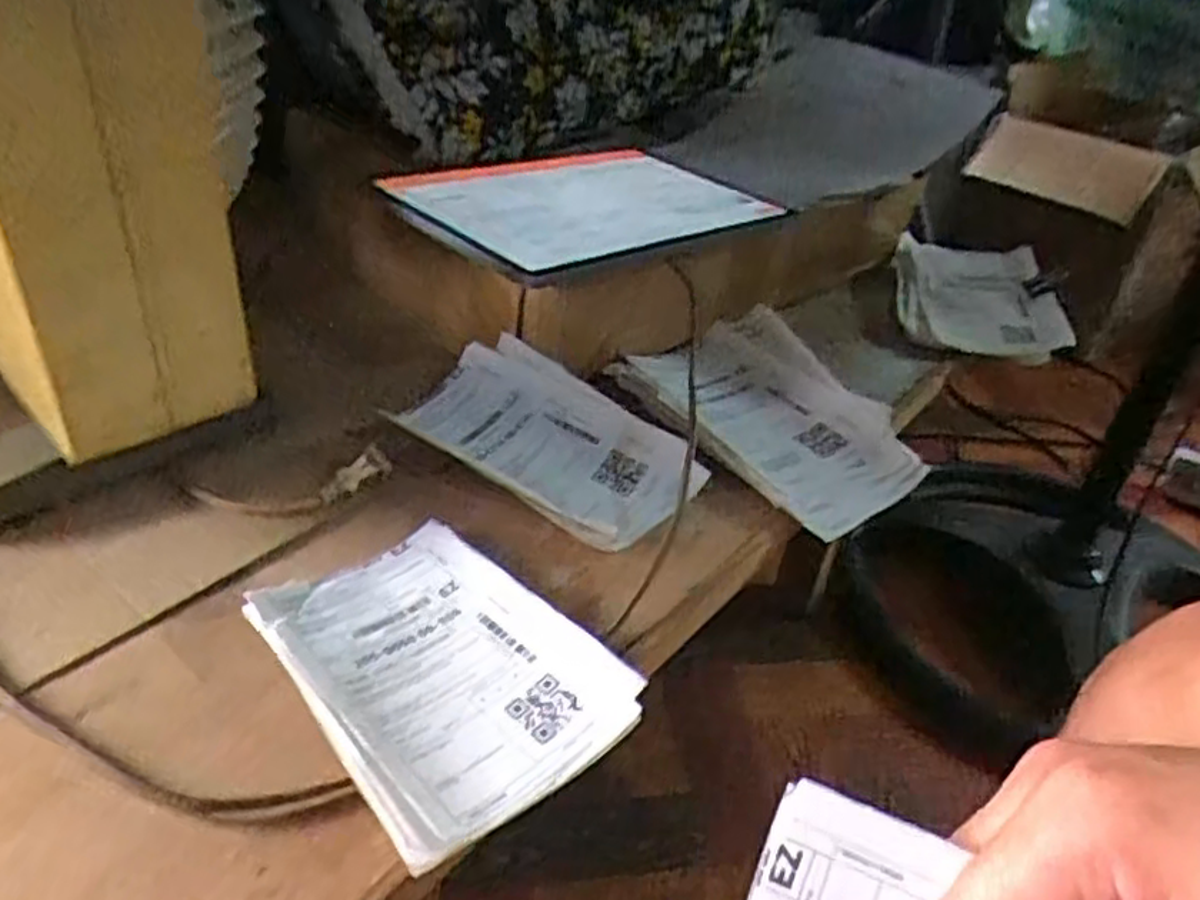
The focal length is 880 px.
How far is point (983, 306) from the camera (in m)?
0.692
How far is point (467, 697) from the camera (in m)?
0.363
